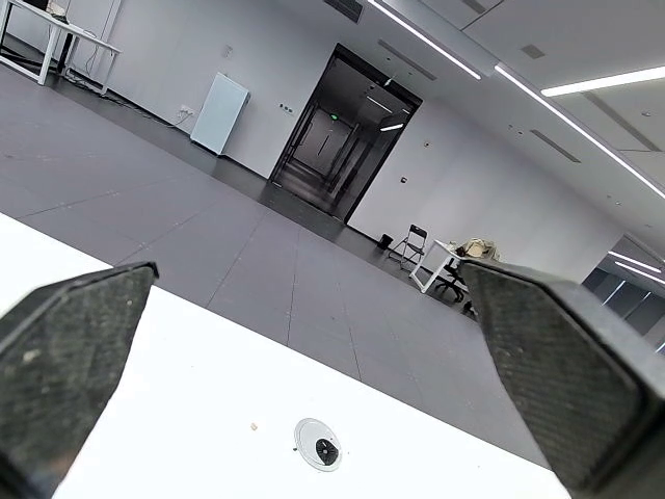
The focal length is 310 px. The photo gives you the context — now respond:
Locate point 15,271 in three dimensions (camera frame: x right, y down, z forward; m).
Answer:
(-0.321, 0.012, 0.321)

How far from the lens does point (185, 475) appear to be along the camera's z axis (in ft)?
0.819

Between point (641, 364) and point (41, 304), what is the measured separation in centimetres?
11.5

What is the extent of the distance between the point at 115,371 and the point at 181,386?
26.7cm

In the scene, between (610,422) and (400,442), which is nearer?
(610,422)

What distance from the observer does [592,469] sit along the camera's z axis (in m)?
0.061

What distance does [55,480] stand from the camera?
66mm

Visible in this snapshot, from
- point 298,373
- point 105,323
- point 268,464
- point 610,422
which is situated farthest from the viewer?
point 298,373

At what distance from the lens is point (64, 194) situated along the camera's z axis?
1.585m

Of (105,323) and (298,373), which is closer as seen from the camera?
(105,323)

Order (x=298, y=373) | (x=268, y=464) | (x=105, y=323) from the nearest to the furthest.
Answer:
(x=105, y=323) < (x=268, y=464) < (x=298, y=373)

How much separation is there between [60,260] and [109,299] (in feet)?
1.271

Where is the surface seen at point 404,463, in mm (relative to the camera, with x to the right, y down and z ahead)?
(98, 256, 399)

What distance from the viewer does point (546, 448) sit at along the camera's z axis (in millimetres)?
71

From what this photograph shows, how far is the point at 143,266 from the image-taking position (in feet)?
0.312

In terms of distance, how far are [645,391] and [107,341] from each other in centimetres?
11.2

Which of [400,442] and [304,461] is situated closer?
[304,461]

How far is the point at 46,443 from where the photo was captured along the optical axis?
0.064 metres

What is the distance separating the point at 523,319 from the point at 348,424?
37.8 centimetres

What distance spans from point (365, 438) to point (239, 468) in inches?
6.91

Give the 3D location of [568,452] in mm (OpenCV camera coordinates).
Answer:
(51, 40, 66)

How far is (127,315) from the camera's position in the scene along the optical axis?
0.286 feet

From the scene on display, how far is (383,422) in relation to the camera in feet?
1.448
